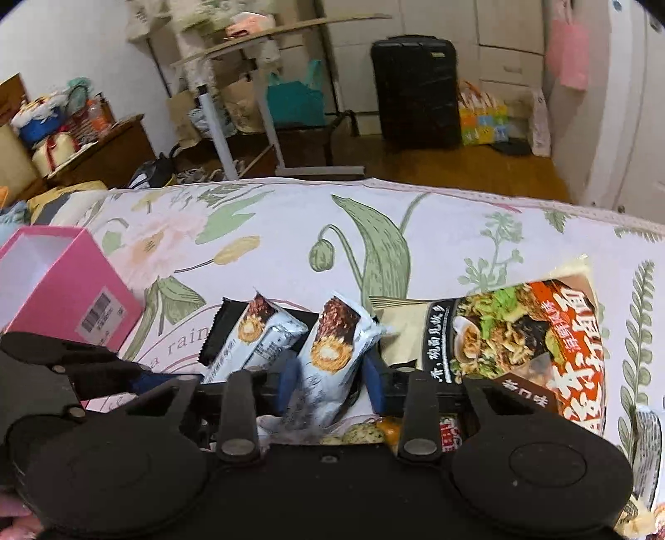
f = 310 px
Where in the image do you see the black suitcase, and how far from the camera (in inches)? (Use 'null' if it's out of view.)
(416, 87), 41.6 inches

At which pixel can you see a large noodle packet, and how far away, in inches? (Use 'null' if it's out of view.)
(520, 345), 5.0 inches

